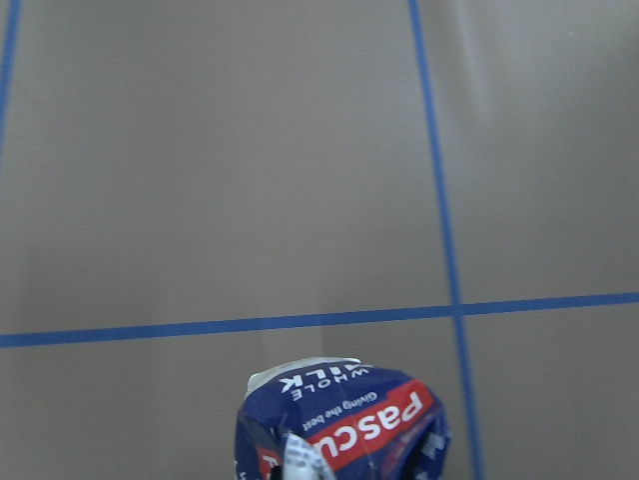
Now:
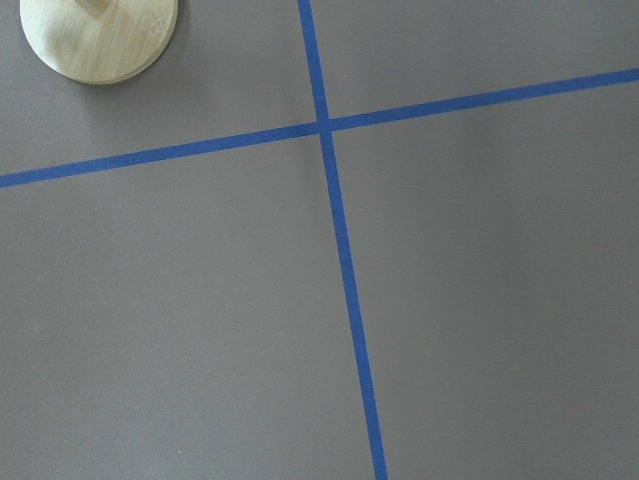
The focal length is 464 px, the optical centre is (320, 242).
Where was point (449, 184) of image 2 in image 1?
[71, 420]
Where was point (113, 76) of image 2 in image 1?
out of view
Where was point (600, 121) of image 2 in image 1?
[241, 365]
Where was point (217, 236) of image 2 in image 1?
out of view
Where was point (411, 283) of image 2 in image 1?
out of view
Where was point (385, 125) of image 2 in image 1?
[15, 349]
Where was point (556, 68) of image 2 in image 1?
[205, 309]
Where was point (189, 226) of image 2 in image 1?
out of view
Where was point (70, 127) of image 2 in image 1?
out of view
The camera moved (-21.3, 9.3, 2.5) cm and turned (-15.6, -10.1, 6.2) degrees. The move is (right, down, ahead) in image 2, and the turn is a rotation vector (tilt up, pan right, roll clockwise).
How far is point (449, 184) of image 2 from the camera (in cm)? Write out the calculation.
In image 1: (71, 420)
Lens distortion: small
Corrected for the turn = (71, 420) rotated by (15.6, 10.1, -6.2) degrees = (192, 297)
Shift in x = 192 - 449 = -257 px
Pixels from centre = 192 - 320 = -128 px
Depth = (focal length * move right - pixels from centre * move ahead) / shift = (464 * (-21.3) - (-128) * 2.5) / (-257) = (-9883.2 - (-320)) / (-257) = -9563.2 / (-257) = 37.2 cm
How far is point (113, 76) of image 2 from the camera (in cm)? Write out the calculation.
In image 1: out of view, so can't triangulate
Depth by eye ~ 36.5 cm
